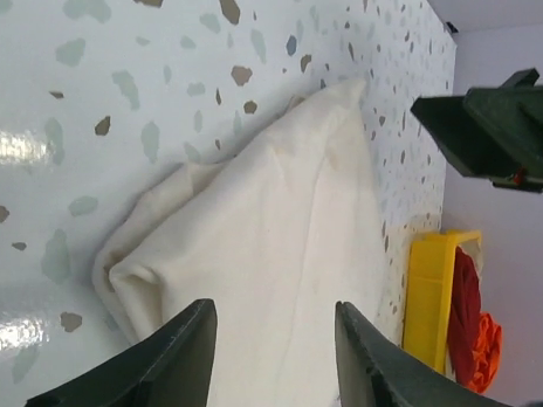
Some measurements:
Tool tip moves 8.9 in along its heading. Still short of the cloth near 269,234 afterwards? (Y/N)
N.
